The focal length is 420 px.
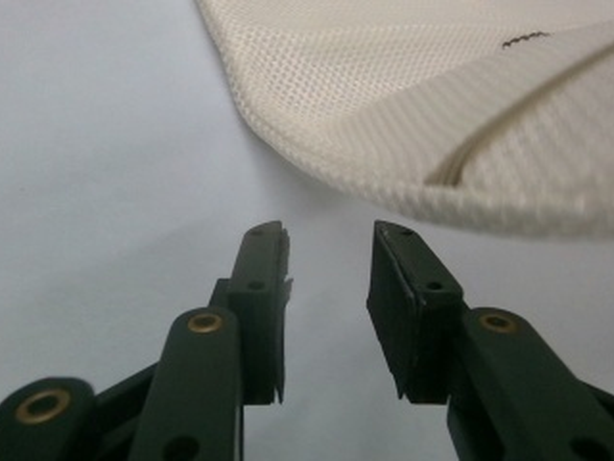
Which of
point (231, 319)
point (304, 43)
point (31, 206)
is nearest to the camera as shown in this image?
point (231, 319)

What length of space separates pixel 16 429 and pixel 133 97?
15.7 centimetres

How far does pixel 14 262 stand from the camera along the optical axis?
0.13m

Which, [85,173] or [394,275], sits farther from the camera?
[85,173]

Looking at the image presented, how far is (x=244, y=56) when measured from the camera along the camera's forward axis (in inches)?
7.60

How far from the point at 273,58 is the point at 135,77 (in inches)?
2.51

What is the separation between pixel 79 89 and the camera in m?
0.17

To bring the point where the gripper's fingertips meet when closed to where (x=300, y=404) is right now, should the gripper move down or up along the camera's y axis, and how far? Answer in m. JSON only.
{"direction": "down", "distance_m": 0.048}

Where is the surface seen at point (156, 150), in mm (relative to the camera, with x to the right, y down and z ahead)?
(-62, -33, 167)

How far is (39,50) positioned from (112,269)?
4.43 inches

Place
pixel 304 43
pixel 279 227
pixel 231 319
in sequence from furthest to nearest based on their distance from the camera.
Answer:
pixel 304 43 → pixel 279 227 → pixel 231 319

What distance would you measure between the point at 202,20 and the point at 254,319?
0.628 feet

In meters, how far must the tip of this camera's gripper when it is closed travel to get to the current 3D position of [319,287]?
0.04

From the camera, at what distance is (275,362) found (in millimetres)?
75

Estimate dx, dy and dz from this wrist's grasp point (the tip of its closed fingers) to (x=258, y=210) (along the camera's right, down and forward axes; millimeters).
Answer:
(-24, -16, 52)

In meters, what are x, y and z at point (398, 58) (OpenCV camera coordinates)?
(0.048, -0.090, 0.221)

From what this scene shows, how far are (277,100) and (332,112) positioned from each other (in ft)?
0.09

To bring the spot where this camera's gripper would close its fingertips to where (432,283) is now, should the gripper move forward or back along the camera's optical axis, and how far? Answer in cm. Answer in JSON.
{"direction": "back", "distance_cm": 3.7}

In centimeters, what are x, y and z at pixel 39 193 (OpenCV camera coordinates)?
(-9.7, -1.4, 14.6)

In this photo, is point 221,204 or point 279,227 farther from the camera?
point 221,204

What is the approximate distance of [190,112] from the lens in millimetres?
182

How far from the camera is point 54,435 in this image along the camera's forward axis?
0.165ft

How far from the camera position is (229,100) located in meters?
0.19

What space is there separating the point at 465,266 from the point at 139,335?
130mm

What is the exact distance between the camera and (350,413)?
5.29 inches

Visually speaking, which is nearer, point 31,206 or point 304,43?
point 31,206

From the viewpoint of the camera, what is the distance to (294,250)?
162mm
